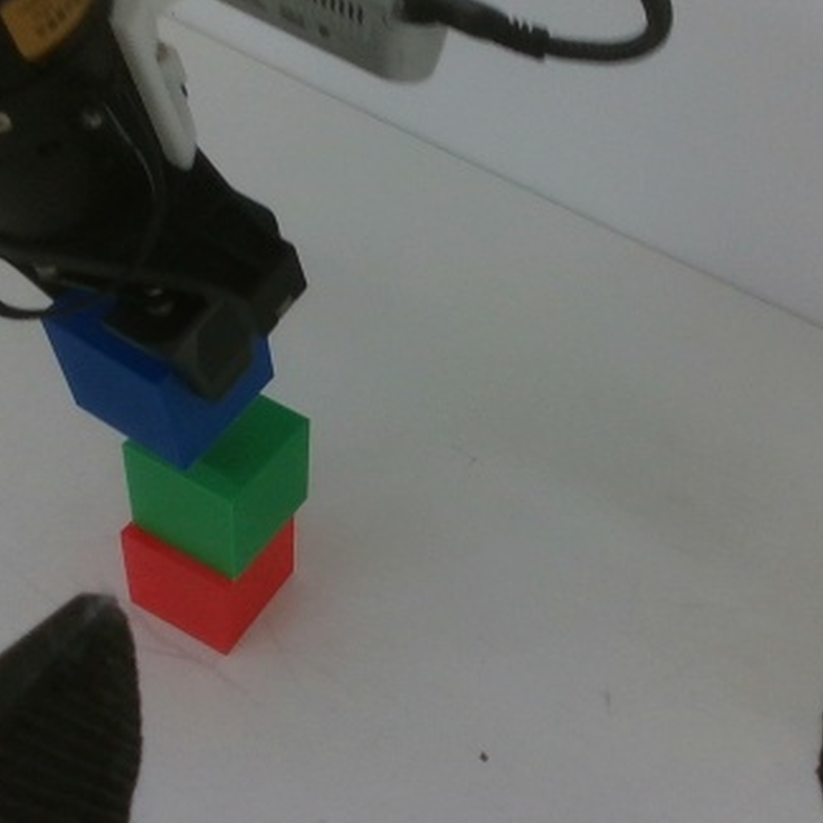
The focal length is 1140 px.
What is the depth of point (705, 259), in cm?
70.9
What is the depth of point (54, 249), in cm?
30.8
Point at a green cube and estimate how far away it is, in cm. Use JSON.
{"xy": [216, 507], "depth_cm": 42.4}
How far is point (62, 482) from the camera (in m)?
0.548
